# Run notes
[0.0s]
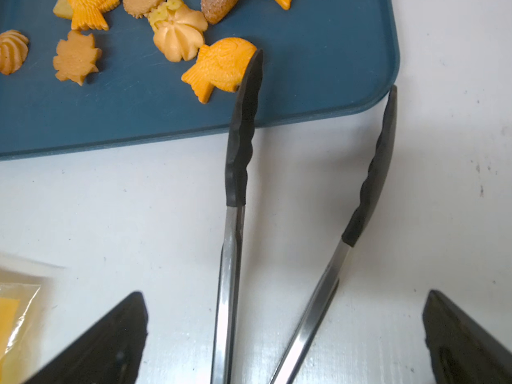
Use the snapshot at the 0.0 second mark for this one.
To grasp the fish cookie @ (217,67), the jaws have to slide left.
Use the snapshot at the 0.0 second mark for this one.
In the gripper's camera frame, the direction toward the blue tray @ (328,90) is up.
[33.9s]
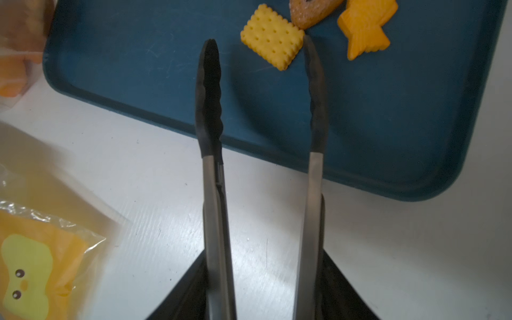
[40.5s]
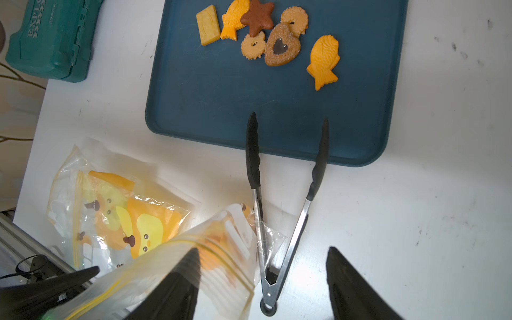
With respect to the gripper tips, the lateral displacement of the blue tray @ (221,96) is 0.062 metres to the left.
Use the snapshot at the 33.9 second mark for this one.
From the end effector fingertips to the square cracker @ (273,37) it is 0.150 metres.
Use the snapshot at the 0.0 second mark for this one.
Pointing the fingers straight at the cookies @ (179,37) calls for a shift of 0.084 metres to the left and 0.066 metres up.
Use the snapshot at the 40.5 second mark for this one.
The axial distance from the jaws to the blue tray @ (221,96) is 0.232 metres.
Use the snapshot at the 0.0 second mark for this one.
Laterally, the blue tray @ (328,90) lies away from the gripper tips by 0.034 metres to the right.
